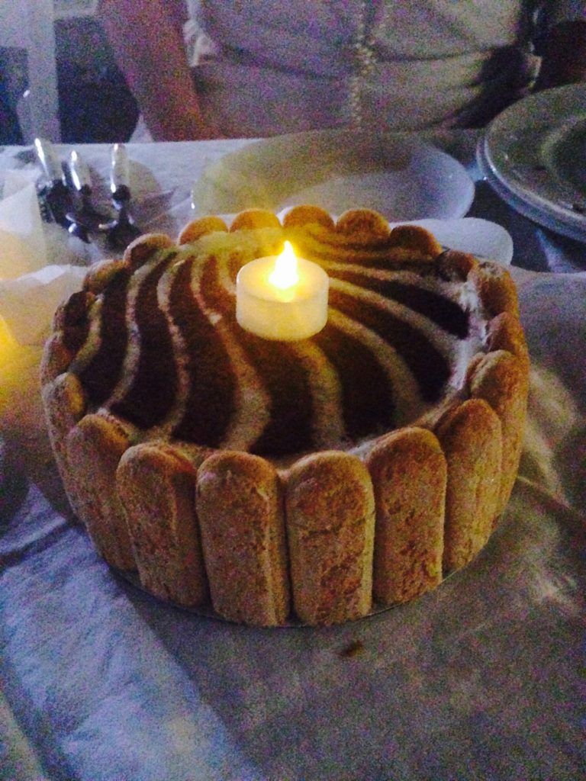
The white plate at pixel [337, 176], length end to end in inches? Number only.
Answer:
7.3
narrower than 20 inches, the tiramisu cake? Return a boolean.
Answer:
true
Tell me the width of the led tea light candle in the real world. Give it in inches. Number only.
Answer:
1.7
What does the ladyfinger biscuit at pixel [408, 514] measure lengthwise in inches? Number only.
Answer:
2.9
